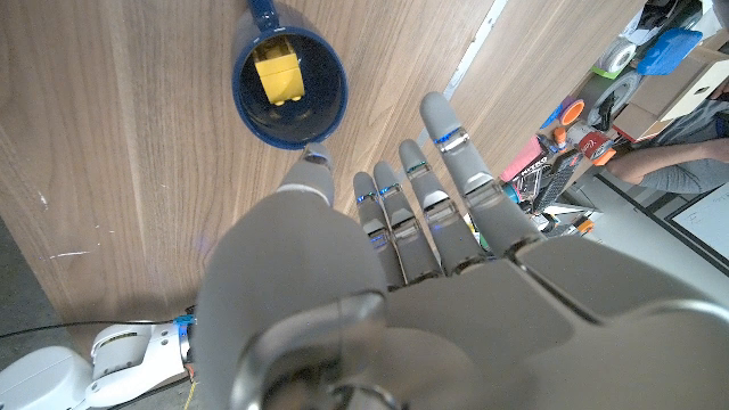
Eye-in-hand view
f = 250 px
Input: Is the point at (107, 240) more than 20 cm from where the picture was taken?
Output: Yes.
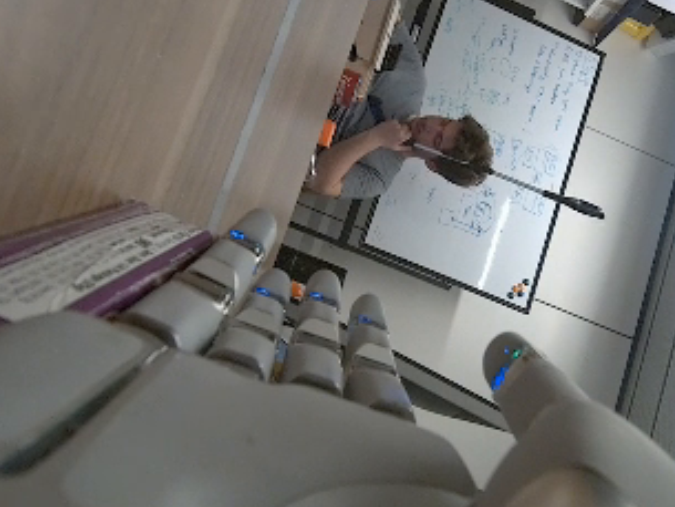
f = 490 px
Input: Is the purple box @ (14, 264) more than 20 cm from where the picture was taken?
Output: No.
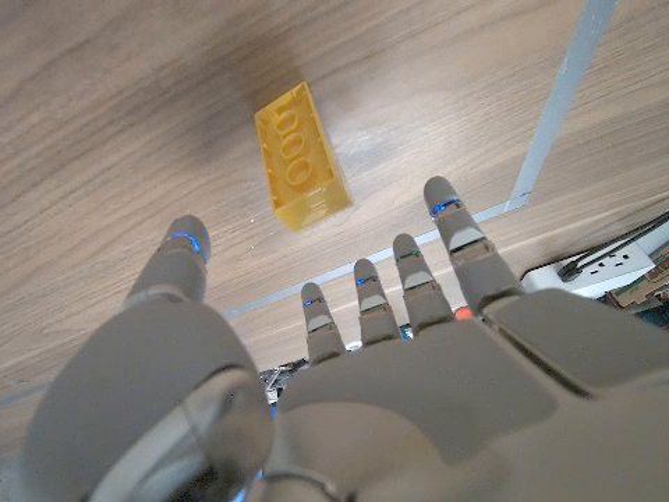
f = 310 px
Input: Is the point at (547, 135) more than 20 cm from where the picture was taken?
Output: Yes.
